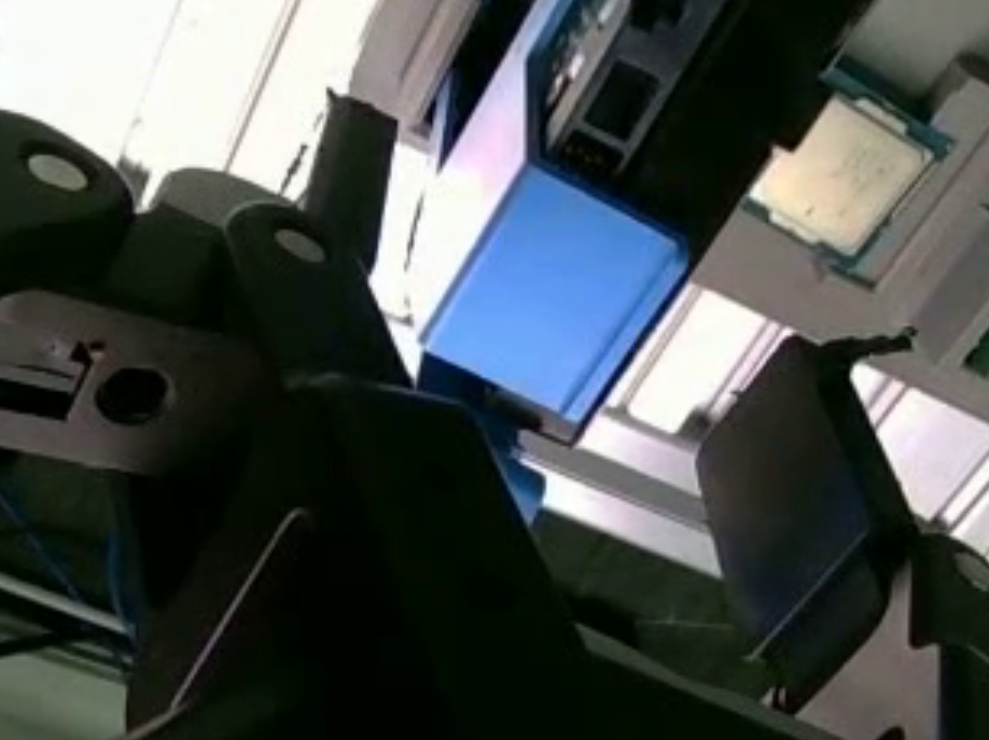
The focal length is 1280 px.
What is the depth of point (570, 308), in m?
0.146
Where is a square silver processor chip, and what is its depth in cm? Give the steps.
Position in the image: (829, 192)
Opposite edges: (796, 231), (887, 118)
Apparent span = √((887 − 796)² + (231 − 118)²) = 145 px
True span ≈ 3.1 cm
Distance = focal length × true span ÷ apparent span = 1280 × 3.1 ÷ 145 = 27.4 cm
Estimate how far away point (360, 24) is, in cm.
28.7
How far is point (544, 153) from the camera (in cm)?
14.0
